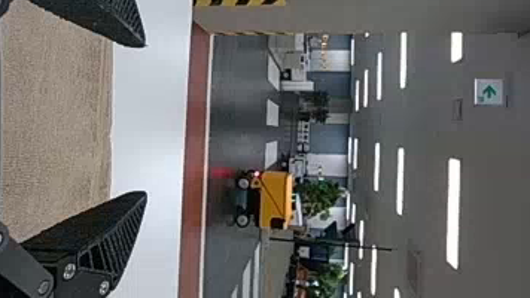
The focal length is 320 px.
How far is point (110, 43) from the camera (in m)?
0.364
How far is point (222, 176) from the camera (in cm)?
389.4
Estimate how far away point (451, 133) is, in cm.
395.4
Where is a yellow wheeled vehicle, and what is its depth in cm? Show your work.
Location: (268, 186)
Edge pixels: (263, 226), (266, 171)
Span in the image = √((266 - 263)² + (226 - 171)²) = 55 px
Real span ≈ 71.2 cm
Distance = focal length × real span / span in the image = 320 × 71.2 / 55 = 414.3 cm
